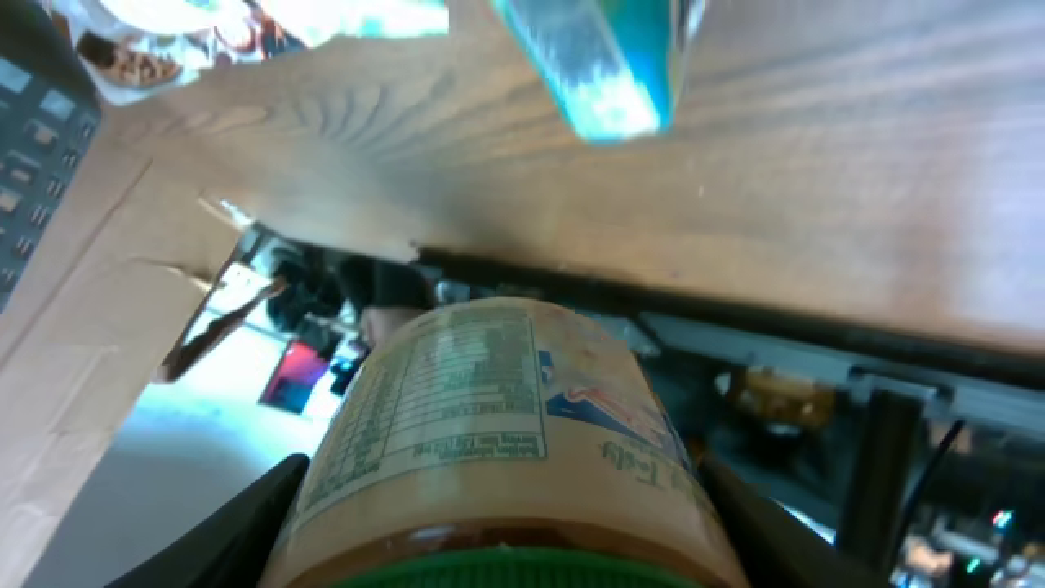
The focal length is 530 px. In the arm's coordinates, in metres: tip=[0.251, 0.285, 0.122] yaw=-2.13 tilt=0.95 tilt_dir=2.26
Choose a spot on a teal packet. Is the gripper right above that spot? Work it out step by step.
Teal packet: pixel (608, 46)
Going straight down, the gripper lands at: (667, 126)
Error right in the image ≈ -0.016 m
Error up in the image ≈ 0.017 m
Image right, in the arm's axes = (cos(yaw), sin(yaw)) = (cos(-2.13), sin(-2.13)) = (-0.531, -0.848)
Image up, in the arm's axes = (-sin(yaw), cos(yaw)) = (0.848, -0.531)
Move = error right × image right + error up × image up = -0.016 × (-0.531, -0.848) + 0.017 × (0.848, -0.531) = (0.023, 0.005) m
New position = tip + move = (0.251, 0.285) + (0.023, 0.005) = (0.274, 0.290) m
Length of the move = √(0.023² + 0.005²) = 0.024 m
Lined up (within 0.02 m)? 0.024 ≥ 0.02, so no
